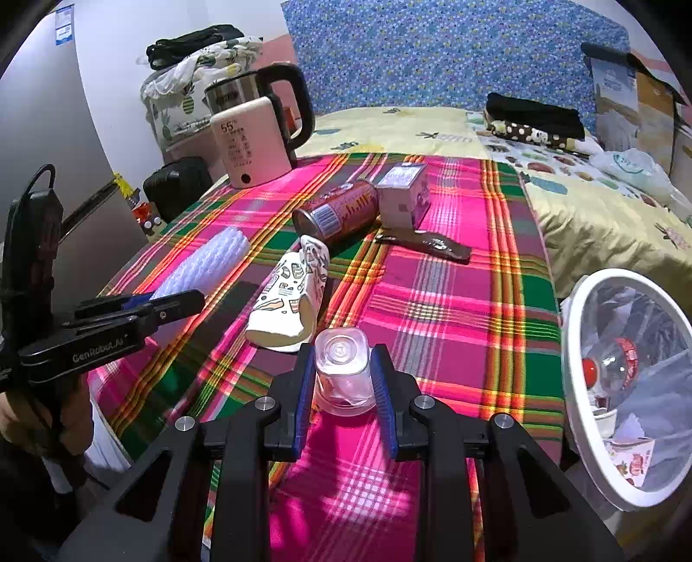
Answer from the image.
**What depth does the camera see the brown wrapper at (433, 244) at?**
Somewhere near 23.2 cm.

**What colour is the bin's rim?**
The bin's rim is white.

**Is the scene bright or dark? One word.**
Bright

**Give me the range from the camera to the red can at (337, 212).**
Estimated at 24.1 cm.

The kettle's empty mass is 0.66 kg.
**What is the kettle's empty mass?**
0.66 kg

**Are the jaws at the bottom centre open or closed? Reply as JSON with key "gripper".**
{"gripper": "open"}

